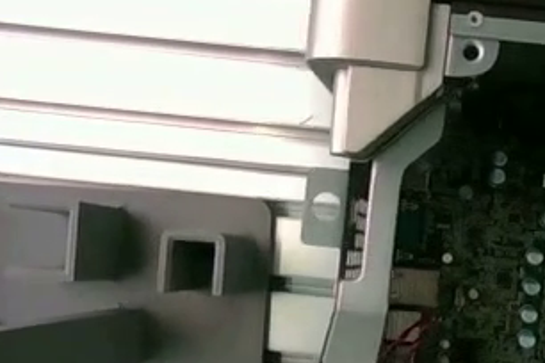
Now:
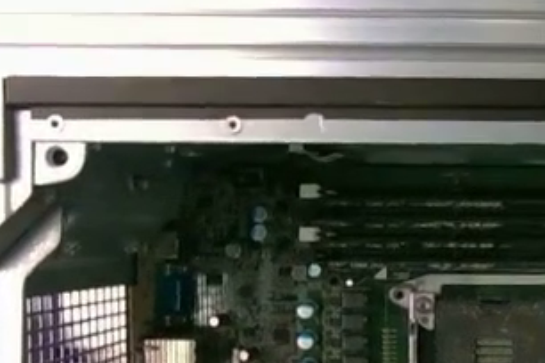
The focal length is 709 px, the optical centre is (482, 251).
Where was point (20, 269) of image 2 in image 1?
[399, 161]
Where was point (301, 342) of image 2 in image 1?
[527, 288]
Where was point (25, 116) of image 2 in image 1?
[445, 10]
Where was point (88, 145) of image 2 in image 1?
[500, 43]
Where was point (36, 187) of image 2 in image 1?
[445, 79]
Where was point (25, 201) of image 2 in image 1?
[434, 91]
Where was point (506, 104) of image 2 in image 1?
out of view
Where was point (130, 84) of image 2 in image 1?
out of view
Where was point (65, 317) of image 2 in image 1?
hidden
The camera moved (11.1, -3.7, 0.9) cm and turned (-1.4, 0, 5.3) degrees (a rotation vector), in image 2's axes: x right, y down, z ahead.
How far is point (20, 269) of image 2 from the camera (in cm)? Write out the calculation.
Match in image 1: (399, 161)
Lens distortion: too large to triangulate
Depth ~ 21.2 cm
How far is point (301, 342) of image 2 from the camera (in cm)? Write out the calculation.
Match in image 1: (527, 288)
Lens distortion: small
With the camera's turn undone = (527, 288) rotated by (1.4, 0, -5.3) degrees = (529, 266)
Disparity in x = 529 - 301 = 228 px
Pixels from centre = 529 - 482 = 47 px
Depth = (focal length * move right - pixels from centre * move ahead) / disparity = (709 * 11.1 - 47 * 0.9) / 228 = (7869.9 - 42.3) / 228 = 7827.6 / 228 = 34.3 cm
